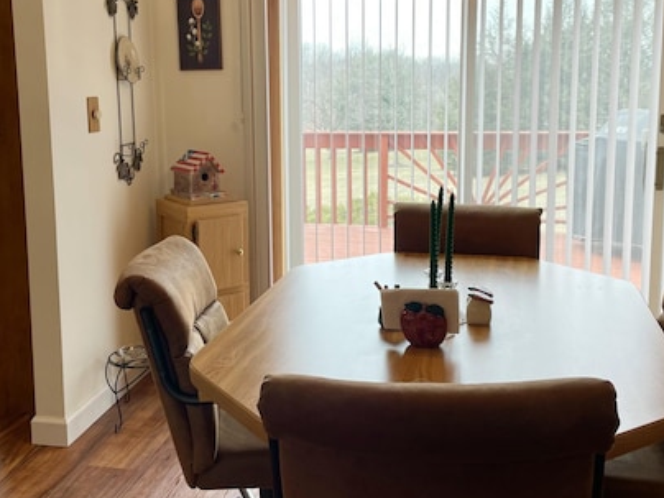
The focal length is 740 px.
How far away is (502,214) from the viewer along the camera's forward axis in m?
2.61

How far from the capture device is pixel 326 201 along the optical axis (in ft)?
11.6

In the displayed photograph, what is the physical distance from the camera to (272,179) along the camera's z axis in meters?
3.54

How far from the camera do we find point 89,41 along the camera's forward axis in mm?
2841

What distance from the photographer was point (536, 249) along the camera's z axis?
259cm

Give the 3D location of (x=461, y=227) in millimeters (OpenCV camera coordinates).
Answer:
(454, -78, 2627)

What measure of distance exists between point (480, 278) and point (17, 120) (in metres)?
1.84

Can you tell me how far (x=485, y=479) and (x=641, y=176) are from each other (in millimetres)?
2469

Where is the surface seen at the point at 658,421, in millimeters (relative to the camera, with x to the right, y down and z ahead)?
(548, 289, 1291)

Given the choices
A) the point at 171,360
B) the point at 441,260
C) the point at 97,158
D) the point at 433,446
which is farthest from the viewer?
the point at 97,158

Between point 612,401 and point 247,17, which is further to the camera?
point 247,17

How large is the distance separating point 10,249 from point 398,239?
1.53 metres

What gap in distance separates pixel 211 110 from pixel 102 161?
678mm

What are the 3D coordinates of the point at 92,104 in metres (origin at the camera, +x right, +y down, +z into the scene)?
(-0.96, -0.58, 2.88)

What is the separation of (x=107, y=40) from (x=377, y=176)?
1332 mm

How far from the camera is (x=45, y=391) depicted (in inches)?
110

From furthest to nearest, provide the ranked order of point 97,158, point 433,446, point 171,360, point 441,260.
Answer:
point 97,158 > point 441,260 > point 171,360 > point 433,446

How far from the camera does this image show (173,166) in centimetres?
338

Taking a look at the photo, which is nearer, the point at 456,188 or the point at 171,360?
the point at 171,360

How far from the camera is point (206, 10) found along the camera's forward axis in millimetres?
3390

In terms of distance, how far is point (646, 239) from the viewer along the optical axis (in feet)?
10.6

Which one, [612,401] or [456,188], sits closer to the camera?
[612,401]

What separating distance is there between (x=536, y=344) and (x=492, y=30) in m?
1.91
